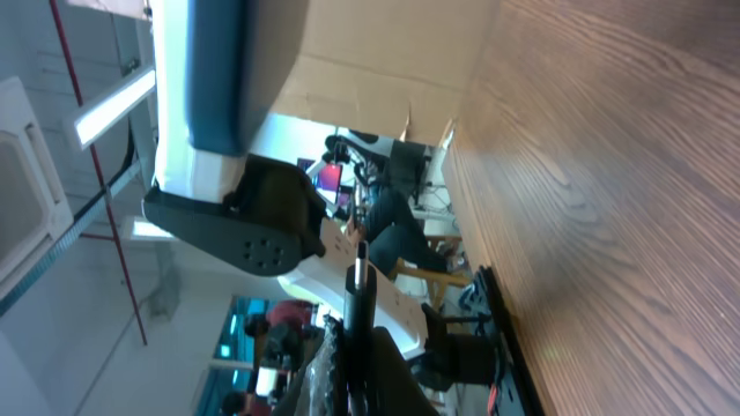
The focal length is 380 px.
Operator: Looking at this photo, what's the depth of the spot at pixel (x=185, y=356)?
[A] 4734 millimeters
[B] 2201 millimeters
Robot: A
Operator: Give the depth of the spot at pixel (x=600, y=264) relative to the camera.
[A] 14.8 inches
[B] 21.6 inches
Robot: A
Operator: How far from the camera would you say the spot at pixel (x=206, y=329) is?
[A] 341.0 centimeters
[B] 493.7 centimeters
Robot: B
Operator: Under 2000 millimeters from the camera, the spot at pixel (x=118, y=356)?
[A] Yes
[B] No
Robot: B
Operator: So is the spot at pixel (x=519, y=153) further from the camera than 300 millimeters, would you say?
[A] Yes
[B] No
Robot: A
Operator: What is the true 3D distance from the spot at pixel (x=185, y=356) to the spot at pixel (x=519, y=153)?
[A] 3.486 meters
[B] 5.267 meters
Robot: B
